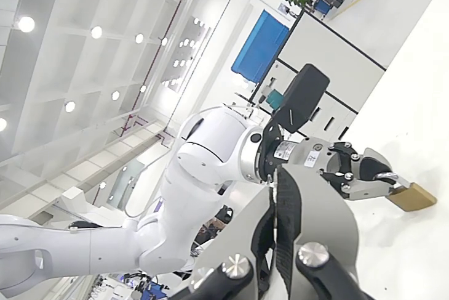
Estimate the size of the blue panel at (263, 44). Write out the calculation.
Actual span ≈ 42.6 cm
Edges: (244, 78), (277, 20)
Apparent span = √((277 − 244)² + (78 − 20)²) = 67 px
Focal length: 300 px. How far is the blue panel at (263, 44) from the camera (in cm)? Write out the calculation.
Depth = focal length × actual span / apparent span = 300 × 42.6 / 67 = 190.7 cm
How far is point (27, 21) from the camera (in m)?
3.05
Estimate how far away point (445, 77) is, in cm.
39.8
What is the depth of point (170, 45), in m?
5.75
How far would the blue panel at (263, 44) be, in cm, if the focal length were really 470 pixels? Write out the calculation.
Depth = focal length × actual span / apparent span = 470 × 42.6 / 67 = 298.8 cm
